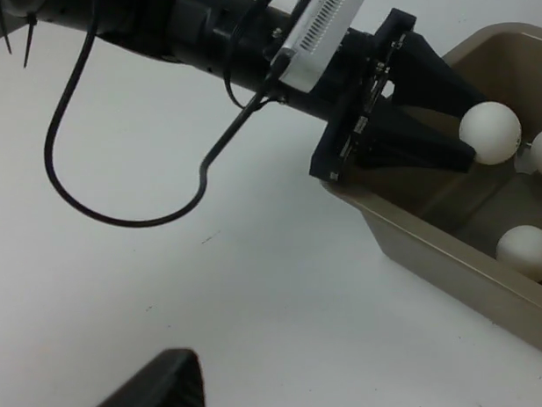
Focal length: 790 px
The point at (191, 43) from the point at (263, 22), distance?
1: 47mm
2: 93mm
3: 24mm
1: 47mm
The point at (353, 39) from the point at (380, 82), distance?
1: 32mm
2: 9mm
3: 14mm
4: 21mm
1: 32mm
The point at (391, 175) from the point at (117, 131), distance?
1: 205mm
2: 305mm
2: 305mm
